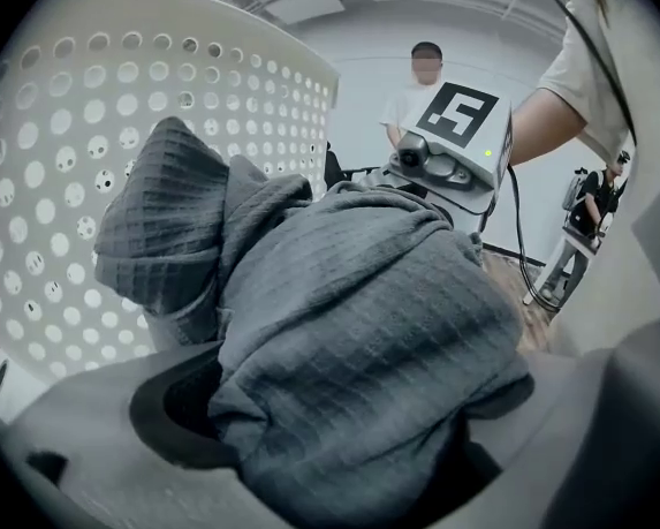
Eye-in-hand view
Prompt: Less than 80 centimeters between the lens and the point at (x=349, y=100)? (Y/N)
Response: N

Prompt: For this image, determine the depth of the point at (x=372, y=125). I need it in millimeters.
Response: From the viewpoint of this photo, the point at (x=372, y=125) is 1839 millimeters away.

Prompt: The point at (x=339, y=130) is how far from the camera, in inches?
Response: In camera coordinates, the point at (x=339, y=130) has a depth of 80.6 inches.

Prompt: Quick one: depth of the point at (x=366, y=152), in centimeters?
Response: Along the camera's viewing axis, the point at (x=366, y=152) is 207.3 centimeters out.

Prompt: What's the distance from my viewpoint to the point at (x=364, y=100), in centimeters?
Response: The distance between the lens and the point at (x=364, y=100) is 169.7 centimeters.

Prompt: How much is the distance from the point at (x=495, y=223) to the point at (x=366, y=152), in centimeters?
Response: The point at (x=495, y=223) and the point at (x=366, y=152) sit about 199.7 centimeters from each other.

